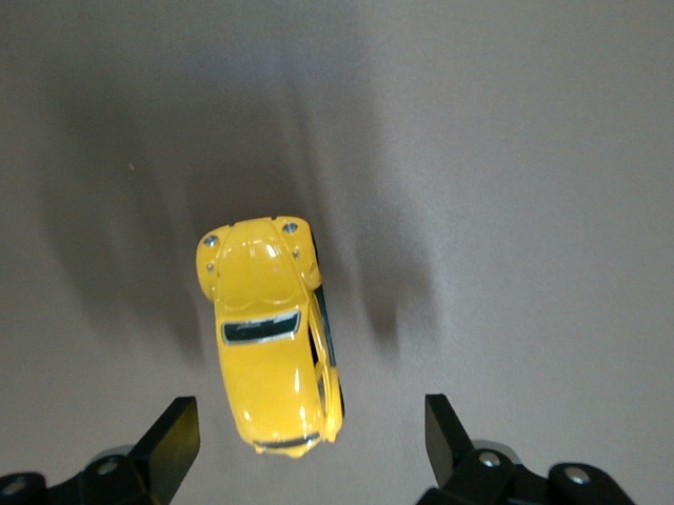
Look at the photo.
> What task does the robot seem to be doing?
Reaching to pick up a toy car
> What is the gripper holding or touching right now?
Nothing
> How far from the camera would you say the car seen at (269, 342) is (millimeters)? Answer in JSON.
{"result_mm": 137}
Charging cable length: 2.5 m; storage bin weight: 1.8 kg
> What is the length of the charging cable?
The charging cable is 2.5 m long.
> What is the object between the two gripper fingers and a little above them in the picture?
A yellow toy car
